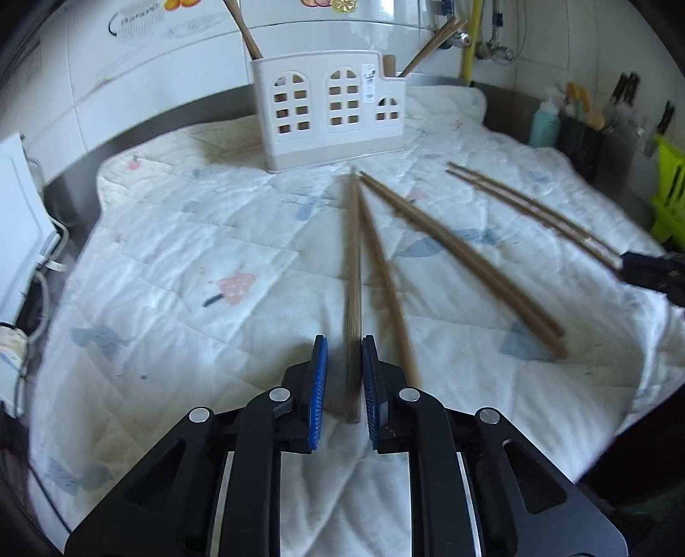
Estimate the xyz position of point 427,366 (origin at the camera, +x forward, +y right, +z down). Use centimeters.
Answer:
(12.0, 4.0, 4.3)

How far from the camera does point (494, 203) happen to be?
225mm

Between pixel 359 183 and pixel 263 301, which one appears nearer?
pixel 263 301

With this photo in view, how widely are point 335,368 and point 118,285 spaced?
203mm

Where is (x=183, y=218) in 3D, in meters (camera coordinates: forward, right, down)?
(0.234, -0.168, -0.062)

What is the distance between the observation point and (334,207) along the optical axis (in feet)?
0.731

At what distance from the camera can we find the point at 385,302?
0.149 metres

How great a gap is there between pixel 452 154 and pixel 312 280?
29.4 centimetres

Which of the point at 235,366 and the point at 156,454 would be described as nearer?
the point at 156,454

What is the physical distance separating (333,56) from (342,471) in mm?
344

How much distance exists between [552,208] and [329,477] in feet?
1.044

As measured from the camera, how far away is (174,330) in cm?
13.7

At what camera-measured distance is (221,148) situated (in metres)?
0.355

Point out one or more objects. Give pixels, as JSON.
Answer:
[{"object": "green rack", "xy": [670, 193]}]

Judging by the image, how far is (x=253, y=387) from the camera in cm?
11.5

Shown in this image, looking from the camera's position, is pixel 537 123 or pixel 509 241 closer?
pixel 509 241

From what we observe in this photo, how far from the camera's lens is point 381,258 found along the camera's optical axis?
171mm

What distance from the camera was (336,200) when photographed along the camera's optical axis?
0.232 metres
